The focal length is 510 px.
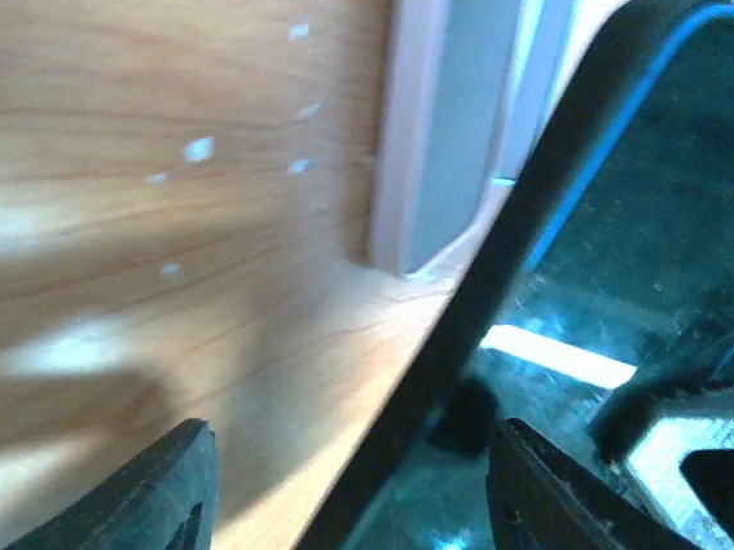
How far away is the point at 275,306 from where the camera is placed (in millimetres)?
117

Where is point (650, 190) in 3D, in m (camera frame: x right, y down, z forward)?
(0.054, -0.016, 0.097)

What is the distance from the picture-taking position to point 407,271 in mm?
154

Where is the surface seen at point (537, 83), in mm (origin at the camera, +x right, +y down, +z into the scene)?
(75, -84, 223)

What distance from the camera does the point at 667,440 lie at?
0.119 meters

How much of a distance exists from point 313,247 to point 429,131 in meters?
0.044

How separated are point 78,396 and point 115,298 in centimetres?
1.6

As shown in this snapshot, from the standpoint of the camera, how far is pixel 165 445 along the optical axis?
7.8cm

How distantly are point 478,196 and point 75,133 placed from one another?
0.506ft

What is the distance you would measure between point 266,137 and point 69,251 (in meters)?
0.043

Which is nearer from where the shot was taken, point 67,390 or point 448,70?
point 67,390

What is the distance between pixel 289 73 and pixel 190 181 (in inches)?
1.21

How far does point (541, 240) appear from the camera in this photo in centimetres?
8.5

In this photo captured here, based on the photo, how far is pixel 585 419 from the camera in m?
0.117

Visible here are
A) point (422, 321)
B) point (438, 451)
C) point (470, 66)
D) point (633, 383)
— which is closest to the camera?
point (438, 451)

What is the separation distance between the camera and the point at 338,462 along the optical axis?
0.610 feet

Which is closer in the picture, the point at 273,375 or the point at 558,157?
the point at 558,157

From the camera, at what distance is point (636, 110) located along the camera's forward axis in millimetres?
86

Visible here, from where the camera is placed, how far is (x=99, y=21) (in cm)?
6.2

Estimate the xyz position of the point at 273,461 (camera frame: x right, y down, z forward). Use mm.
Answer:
(-26, 52, 141)

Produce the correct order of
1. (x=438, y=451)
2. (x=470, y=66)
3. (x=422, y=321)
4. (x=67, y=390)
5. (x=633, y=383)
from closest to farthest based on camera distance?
(x=67, y=390)
(x=438, y=451)
(x=633, y=383)
(x=470, y=66)
(x=422, y=321)

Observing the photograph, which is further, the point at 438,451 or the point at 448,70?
the point at 448,70

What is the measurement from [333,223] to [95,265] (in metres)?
0.066
